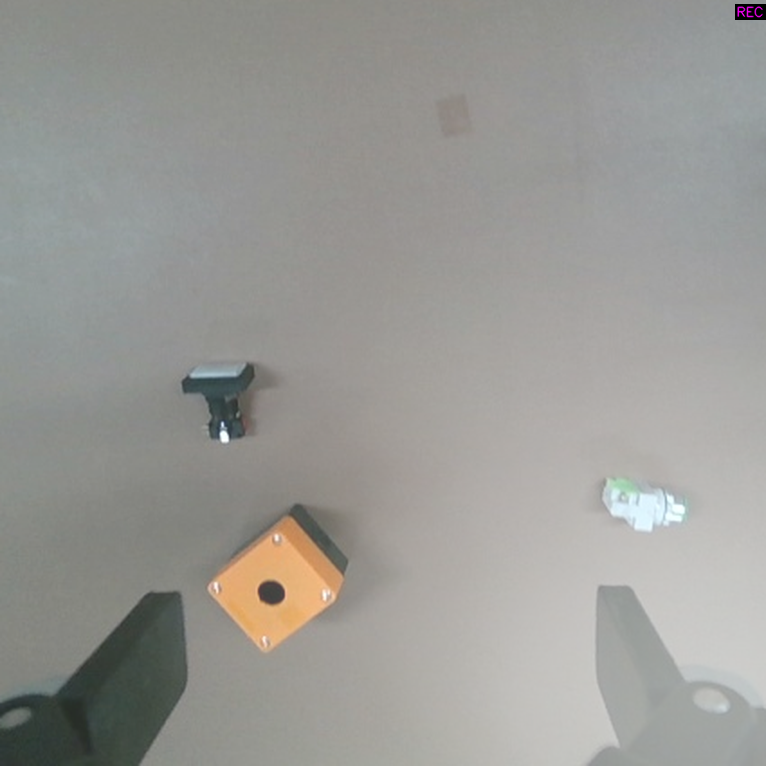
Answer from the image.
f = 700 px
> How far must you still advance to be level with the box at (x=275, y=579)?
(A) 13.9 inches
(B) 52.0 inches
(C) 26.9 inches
A
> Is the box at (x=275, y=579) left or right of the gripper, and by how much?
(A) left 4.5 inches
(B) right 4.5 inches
A
